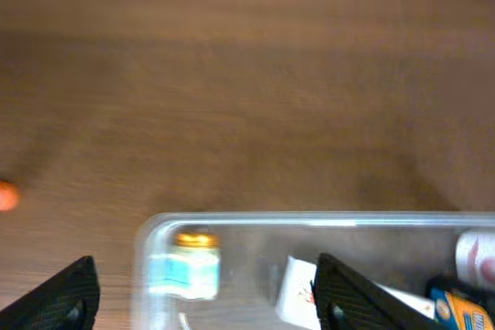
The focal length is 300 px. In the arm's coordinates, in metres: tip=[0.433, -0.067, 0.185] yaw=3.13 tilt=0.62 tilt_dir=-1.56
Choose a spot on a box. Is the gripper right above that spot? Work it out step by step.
Box: at (295, 289)
Going straight down, the gripper lands at: (211, 237)
Gap right in the picture ~ 0.071 m
Gap up in the picture ~ -0.043 m
Picture right, in the arm's axes = (cos(yaw), sin(yaw)) = (cos(3.13), sin(3.13)) = (-1.000, 0.012)
Picture up, in the arm's axes = (-sin(yaw), cos(yaw)) = (-0.012, -1.000)
Move = gap right * picture right + gap up * picture up = 0.071 * (-1.000, 0.012) + (-0.043) * (-0.012, -1.000) = (-0.070, 0.044) m
Goal = tip + move = (0.433, -0.067) + (-0.070, 0.044) = (0.363, -0.023) m
Length of the move = sqrt((-0.070)**2 + 0.044**2) = 0.083 m
Lined up (within 0.02 m)? 0.083 >= 0.02, so no
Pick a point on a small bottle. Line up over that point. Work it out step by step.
Small bottle: at (185, 269)
Going straight down, the gripper lands at: (211, 237)
Gap right in the picture ~ -0.021 m
Gap up in the picture ~ -0.024 m
Picture right, in the arm's axes = (cos(yaw), sin(yaw)) = (cos(3.13), sin(3.13)) = (-1.000, 0.012)
Picture up, in the arm's axes = (-sin(yaw), cos(yaw)) = (-0.012, -1.000)
Move = gap right * picture right + gap up * picture up = -0.021 * (-1.000, 0.012) + (-0.024) * (-0.012, -1.000) = (0.021, 0.024) m
Goal = tip + move = (0.433, -0.067) + (0.021, 0.024) = (0.454, -0.043) m
Length of the move = sqrt(0.021**2 + 0.024**2) = 0.032 m
Lined up before the move (within 0.02 m)? 0.032 >= 0.02, so no
